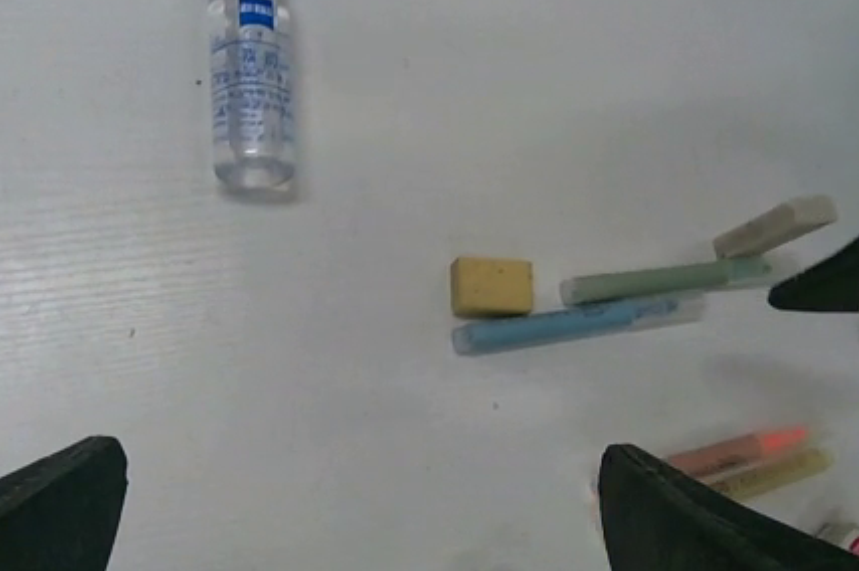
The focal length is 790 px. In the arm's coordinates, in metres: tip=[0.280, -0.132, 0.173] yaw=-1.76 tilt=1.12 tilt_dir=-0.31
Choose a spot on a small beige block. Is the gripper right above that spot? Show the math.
Small beige block: pixel (489, 288)
Where the gripper would land: (266, 500)
Gap right in the picture ≈ 0.085 m
Gap up in the picture ≈ 0.088 m
Picture right, in the arm's axes = (cos(yaw), sin(yaw)) = (cos(-1.76), sin(-1.76)) = (-0.188, -0.982)
Picture up, in the arm's axes = (-sin(yaw), cos(yaw)) = (0.982, -0.188)
Move = gap right * picture right + gap up * picture up = 0.085 * (-0.188, -0.982) + 0.088 * (0.982, -0.188) = (0.070, -0.100) m
Goal = tip + move = (0.280, -0.132) + (0.070, -0.100) = (0.350, -0.232) m
Length of the move = sqrt(0.070^2 + (-0.100)^2) = 0.122 m
Lined up (within 0.02 m)? 0.122 >= 0.02, so no
